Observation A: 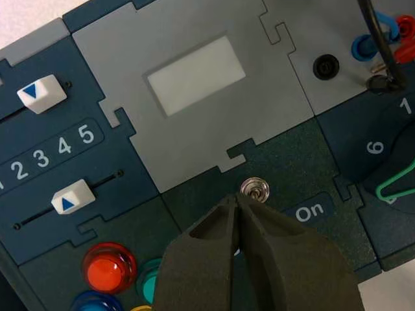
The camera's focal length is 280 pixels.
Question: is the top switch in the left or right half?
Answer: Left

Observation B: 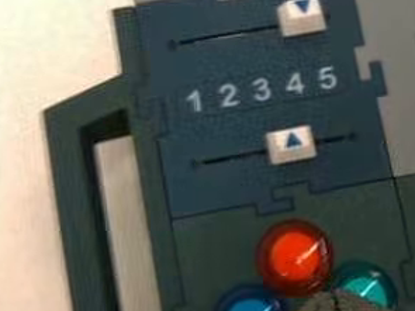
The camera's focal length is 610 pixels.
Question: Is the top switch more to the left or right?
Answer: Right

